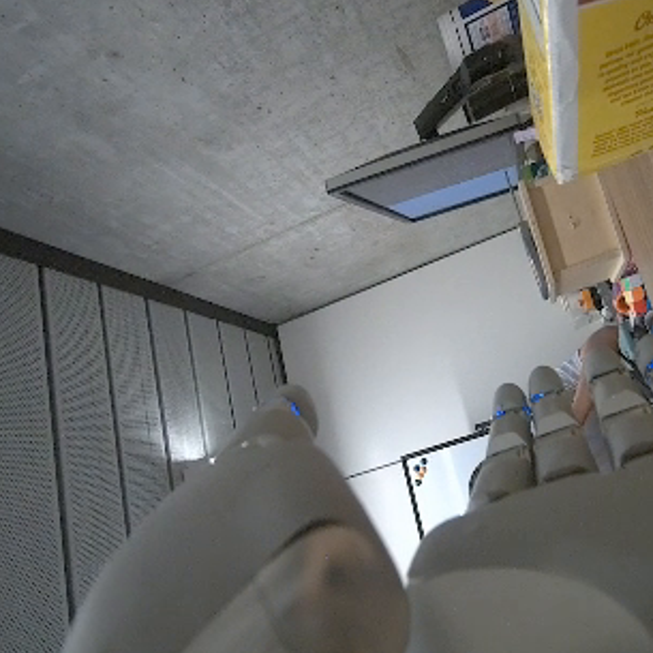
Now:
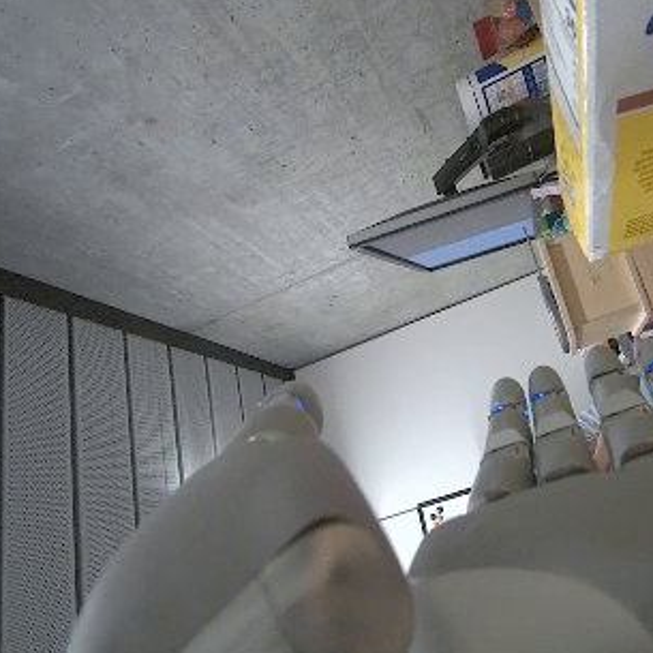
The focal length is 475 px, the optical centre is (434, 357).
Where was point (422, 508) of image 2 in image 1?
[406, 461]
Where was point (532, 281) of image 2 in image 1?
[516, 233]
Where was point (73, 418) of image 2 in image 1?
[50, 371]
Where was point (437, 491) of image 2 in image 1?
[421, 443]
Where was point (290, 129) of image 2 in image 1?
[264, 67]
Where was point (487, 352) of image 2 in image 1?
[471, 308]
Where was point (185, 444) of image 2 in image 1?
[168, 400]
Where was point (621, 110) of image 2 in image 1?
[583, 0]
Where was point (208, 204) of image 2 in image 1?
[181, 148]
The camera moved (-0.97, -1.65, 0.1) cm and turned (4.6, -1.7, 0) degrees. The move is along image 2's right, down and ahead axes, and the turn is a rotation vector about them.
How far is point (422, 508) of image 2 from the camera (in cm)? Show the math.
Match in image 1: (406, 461)
Lens distortion: small, but non-square pixels can throw off triangulation
Estimated depth ≈ 203.1 cm
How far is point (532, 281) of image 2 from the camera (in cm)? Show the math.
Match in image 1: (516, 233)
Lens distortion: small, but non-square pixels can throw off triangulation
Estimated depth ≈ 245.9 cm
